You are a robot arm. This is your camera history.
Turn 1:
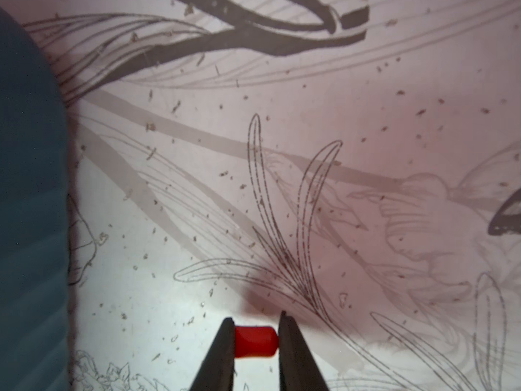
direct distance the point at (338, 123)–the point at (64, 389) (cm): 16.9
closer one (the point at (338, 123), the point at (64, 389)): point at (338, 123)
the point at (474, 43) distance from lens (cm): 7.7
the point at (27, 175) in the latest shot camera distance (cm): 7.7
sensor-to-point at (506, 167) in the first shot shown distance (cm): 8.4
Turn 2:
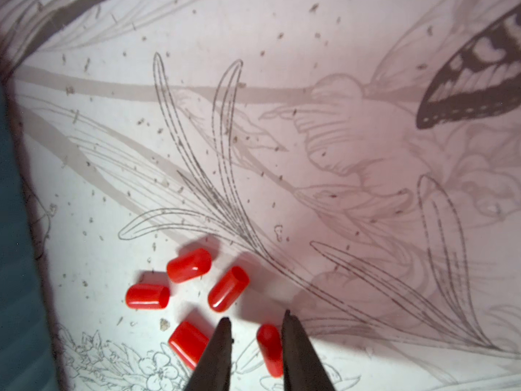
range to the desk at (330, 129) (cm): 8.2
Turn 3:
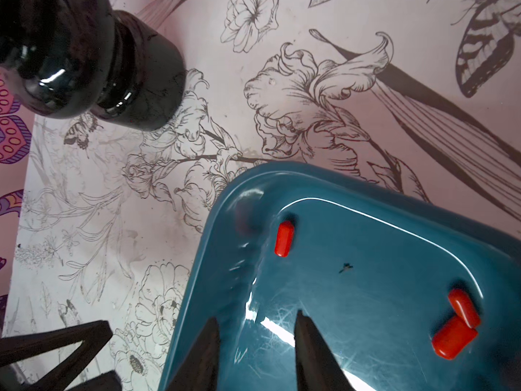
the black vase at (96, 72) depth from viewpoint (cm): 17.1
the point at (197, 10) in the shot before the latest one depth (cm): 8.2
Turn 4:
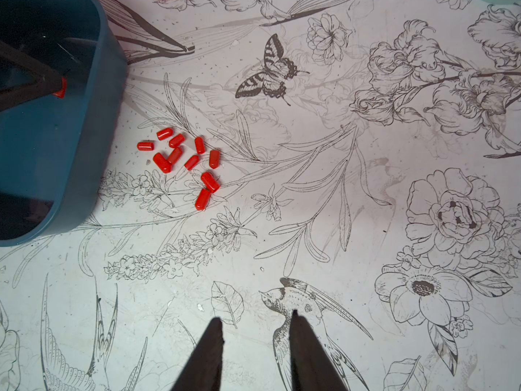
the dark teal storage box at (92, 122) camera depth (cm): 23.9
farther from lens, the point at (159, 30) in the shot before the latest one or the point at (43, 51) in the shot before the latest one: point at (159, 30) in the shot before the latest one
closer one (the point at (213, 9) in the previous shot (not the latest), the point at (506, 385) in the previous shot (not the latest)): point at (506, 385) in the previous shot (not the latest)
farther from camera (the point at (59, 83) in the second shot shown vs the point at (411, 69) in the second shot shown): point at (59, 83) in the second shot shown
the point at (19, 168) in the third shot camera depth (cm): 44.7
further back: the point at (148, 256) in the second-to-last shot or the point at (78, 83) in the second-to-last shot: point at (148, 256) in the second-to-last shot
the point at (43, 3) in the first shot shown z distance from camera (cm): 8.9
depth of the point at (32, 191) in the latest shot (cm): 28.1
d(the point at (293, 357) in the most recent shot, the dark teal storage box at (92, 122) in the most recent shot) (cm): 26.3
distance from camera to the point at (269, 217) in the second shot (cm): 9.3
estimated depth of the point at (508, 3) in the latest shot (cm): 30.4
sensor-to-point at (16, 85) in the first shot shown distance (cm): 6.9
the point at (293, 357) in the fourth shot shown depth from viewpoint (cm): 8.7
